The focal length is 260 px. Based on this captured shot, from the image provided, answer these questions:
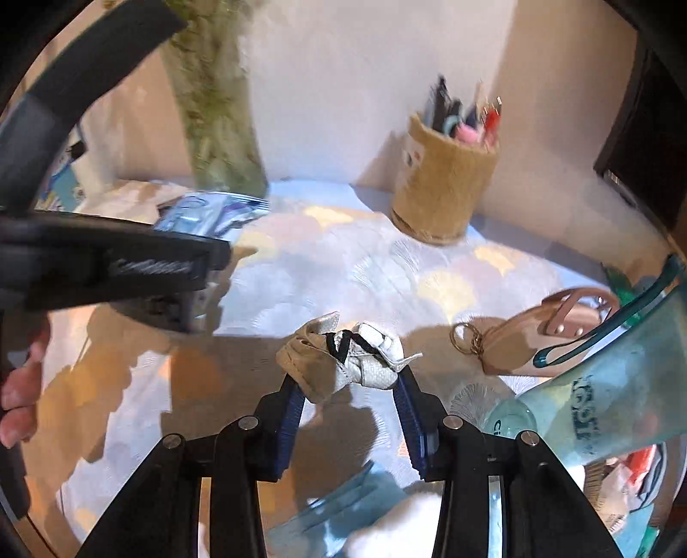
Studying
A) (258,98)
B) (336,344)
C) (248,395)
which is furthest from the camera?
(258,98)

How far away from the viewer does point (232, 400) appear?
17.2 centimetres

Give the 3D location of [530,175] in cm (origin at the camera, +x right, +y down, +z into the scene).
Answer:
(22.3, -15.5, 23.5)

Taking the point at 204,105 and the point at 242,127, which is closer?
the point at 204,105

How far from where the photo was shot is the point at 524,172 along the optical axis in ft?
0.770

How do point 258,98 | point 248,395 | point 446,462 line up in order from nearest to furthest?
1. point 446,462
2. point 248,395
3. point 258,98

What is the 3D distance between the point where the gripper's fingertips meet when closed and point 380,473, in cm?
8.3

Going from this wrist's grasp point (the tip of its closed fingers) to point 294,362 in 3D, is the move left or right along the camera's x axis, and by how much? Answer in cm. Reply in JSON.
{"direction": "left", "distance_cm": 2.2}

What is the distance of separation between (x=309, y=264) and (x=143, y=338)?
171mm

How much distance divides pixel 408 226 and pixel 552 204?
22.0 cm

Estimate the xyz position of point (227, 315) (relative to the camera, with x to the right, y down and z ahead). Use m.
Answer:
(-0.099, 0.009, 0.206)

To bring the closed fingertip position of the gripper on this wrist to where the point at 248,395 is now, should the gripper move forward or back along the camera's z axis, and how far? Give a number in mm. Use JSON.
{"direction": "forward", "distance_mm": 46}

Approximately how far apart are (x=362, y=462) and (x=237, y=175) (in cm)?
30.2

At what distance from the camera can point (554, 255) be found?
29.7cm

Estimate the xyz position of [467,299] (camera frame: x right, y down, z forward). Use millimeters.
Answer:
(112, -4, 227)

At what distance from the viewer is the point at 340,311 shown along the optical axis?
21.5 centimetres

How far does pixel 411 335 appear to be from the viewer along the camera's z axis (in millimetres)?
206

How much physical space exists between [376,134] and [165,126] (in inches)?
11.72

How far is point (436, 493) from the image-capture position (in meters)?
0.143

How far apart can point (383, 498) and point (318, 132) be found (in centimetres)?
35.0

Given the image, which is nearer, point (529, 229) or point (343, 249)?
point (343, 249)

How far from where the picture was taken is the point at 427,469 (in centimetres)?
6.5

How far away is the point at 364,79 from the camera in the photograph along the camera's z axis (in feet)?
0.638

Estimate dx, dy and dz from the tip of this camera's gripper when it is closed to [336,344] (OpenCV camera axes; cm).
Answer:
(-0.5, -1.9, -1.7)

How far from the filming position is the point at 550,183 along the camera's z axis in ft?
0.756

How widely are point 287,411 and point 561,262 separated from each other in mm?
404

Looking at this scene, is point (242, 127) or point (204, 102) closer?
point (204, 102)
